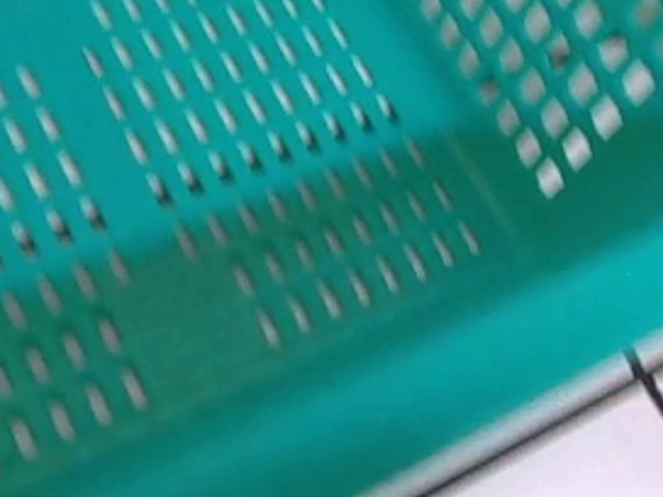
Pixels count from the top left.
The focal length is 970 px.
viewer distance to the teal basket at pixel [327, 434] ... 129 millimeters.
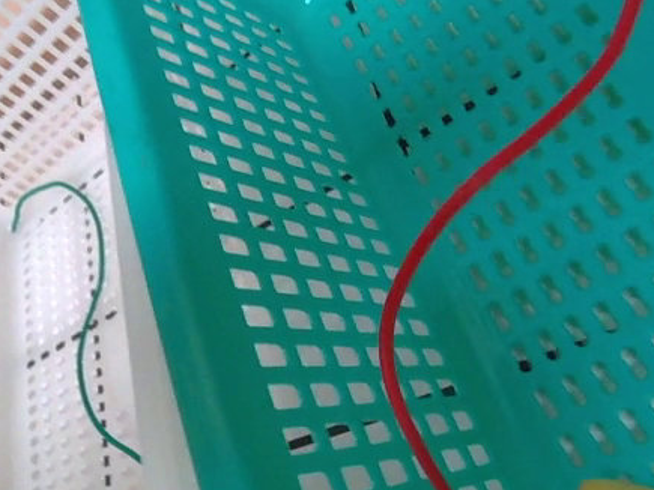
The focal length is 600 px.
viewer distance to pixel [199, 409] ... 118 millimeters.
